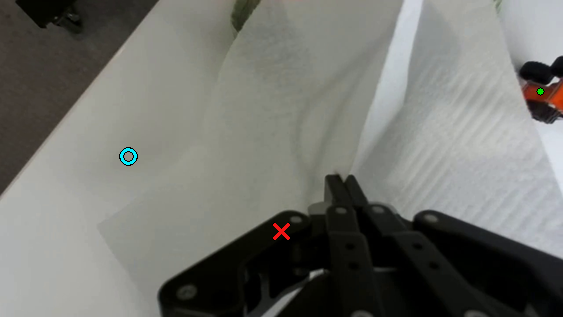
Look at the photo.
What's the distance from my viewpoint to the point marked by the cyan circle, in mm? 290mm
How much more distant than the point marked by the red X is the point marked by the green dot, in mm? 158mm
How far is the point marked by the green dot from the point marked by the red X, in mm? 281mm
